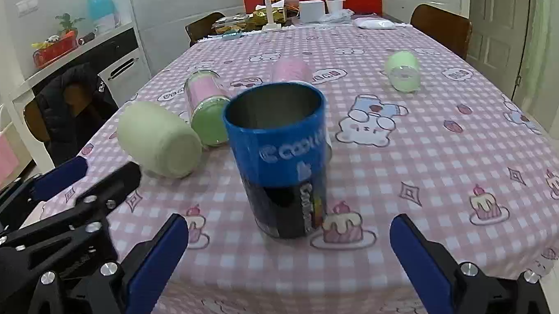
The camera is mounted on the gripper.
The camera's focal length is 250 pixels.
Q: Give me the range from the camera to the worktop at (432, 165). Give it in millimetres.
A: 248 mm
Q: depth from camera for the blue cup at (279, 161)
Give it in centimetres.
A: 14.6 cm
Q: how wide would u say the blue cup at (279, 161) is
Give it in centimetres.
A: 6.0 cm
